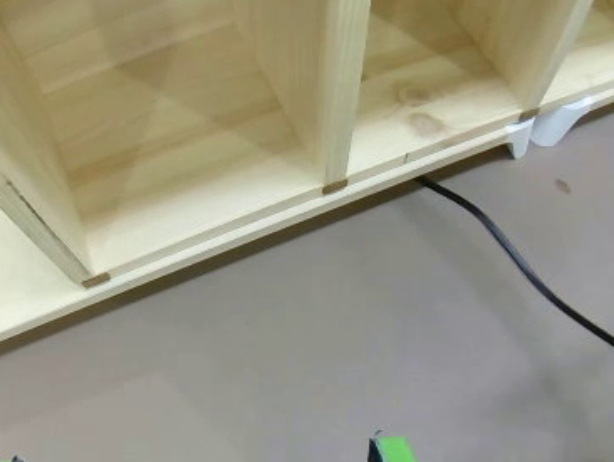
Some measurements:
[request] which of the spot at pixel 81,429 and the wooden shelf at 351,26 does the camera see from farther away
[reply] That would be the spot at pixel 81,429.
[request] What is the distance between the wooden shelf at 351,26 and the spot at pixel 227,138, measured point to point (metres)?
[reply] Close to 0.190 metres.
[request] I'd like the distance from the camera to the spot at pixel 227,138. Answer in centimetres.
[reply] I'd say 47.1 centimetres.
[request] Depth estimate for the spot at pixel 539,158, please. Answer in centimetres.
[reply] Close to 54.8 centimetres.
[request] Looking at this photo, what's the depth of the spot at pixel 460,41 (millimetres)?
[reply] About 516 millimetres from the camera.
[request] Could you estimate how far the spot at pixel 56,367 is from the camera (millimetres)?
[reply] Approximately 461 millimetres.
